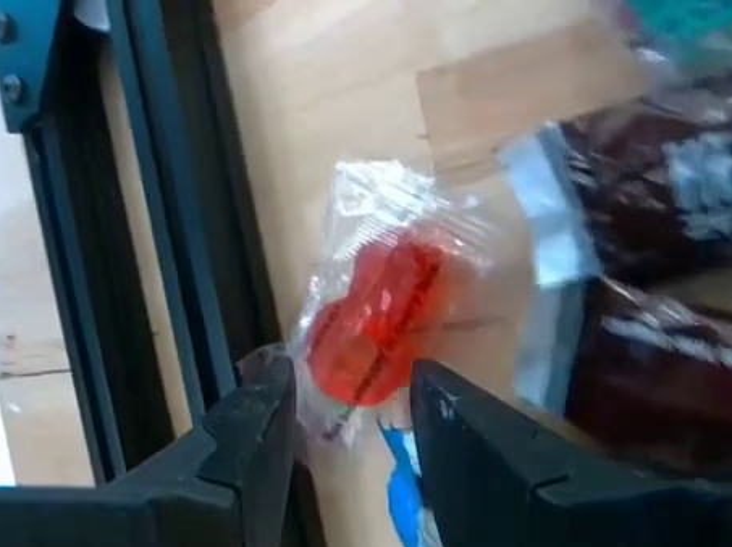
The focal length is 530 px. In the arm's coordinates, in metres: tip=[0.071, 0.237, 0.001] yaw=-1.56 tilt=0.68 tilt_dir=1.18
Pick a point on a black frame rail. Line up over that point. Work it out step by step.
Black frame rail: at (162, 39)
Where the gripper would land: (382, 377)
Error right in the picture: about -0.054 m
Error up in the picture: about 0.081 m
Picture right, in the arm's axes = (cos(yaw), sin(yaw)) = (cos(-1.56), sin(-1.56)) = (0.011, -1.000)
Picture up, in the arm's axes = (-sin(yaw), cos(yaw)) = (1.000, 0.011)
Move = error right * picture right + error up * picture up = -0.054 * (0.011, -1.000) + 0.081 * (1.000, 0.011) = (0.080, 0.055) m
New position = tip + move = (0.071, 0.237) + (0.080, 0.055) = (0.151, 0.292) m
Distance to move = sqrt(0.080^2 + 0.055^2) = 0.097 m
Lined up before the move (within 0.02 m)? 0.097 >= 0.02, so no
